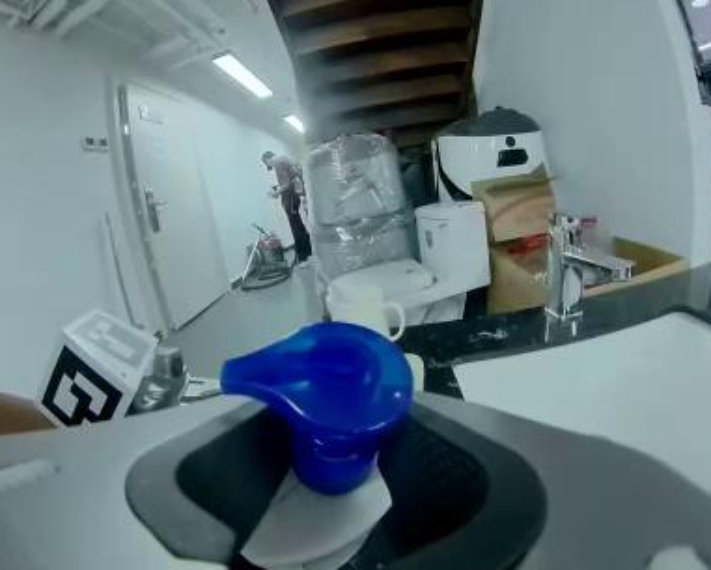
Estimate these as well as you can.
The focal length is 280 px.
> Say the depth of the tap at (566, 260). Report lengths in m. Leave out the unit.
0.371
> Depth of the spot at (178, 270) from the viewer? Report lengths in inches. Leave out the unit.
81.9
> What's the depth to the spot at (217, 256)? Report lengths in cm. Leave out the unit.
268.3
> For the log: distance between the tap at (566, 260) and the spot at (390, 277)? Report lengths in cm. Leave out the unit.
75.6
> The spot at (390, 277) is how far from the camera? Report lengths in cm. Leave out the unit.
110.6
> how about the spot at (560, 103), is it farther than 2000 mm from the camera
No
